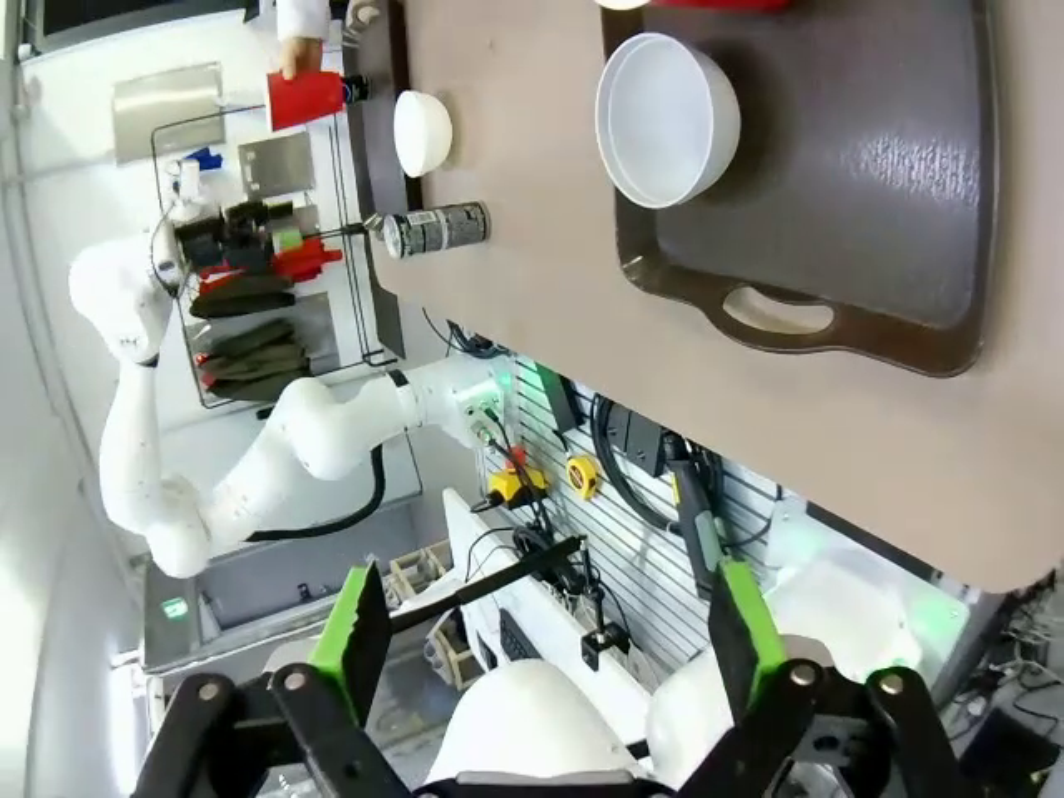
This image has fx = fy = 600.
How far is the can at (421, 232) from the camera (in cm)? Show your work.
Physical span ≈ 12.2 cm
Opposite edges: (385, 238), (488, 222)
Apparent span = √((488 − 385)² + (238 − 222)²) = 104 px
Distance from the camera = focal length × physical span ÷ apparent span = 600 × 12.2 ÷ 104 = 70.4 cm
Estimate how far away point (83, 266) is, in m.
0.63
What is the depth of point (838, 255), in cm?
31.5
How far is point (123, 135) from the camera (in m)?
2.79
